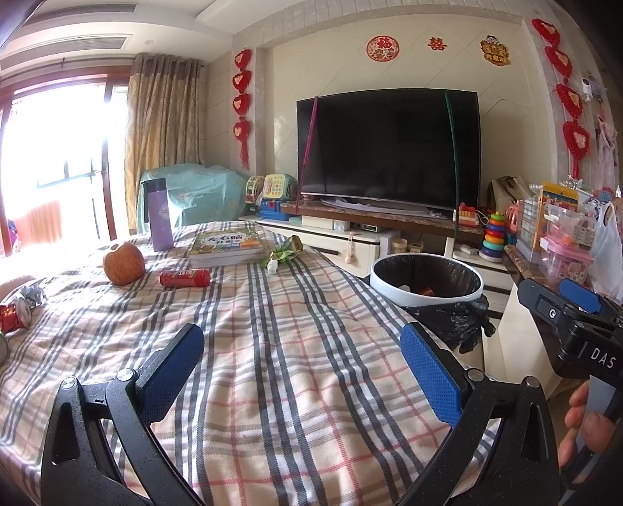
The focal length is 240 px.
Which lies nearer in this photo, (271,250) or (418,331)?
(418,331)

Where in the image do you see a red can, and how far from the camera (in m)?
(185, 278), 0.372 m

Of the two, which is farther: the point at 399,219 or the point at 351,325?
the point at 399,219

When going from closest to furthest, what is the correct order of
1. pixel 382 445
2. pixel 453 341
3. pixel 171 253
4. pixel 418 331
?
pixel 418 331 → pixel 382 445 → pixel 453 341 → pixel 171 253

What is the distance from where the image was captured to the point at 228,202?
1861 mm

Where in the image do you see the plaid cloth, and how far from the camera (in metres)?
(280, 350), 0.244 metres

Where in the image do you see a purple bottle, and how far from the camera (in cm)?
(161, 220), 54.9 cm

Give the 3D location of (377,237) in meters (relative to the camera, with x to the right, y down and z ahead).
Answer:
(0.427, -0.103, 1.283)

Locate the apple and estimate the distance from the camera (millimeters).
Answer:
[124,264], 374 millimeters

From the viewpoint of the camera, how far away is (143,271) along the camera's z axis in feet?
1.381

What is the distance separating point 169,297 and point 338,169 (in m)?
1.405

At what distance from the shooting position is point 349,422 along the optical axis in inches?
6.06

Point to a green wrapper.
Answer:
(286, 253)

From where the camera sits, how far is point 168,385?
7.2 cm

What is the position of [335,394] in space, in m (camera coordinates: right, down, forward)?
(0.031, 0.120, 0.183)

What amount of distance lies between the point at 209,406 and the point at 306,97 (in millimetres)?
2043

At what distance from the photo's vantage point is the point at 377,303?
1.022 ft

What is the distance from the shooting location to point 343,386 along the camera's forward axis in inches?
7.61

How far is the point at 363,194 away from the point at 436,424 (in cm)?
143.8

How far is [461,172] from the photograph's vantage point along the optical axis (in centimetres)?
100.8

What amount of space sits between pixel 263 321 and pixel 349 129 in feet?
4.663

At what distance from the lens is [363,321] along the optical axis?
0.957 ft
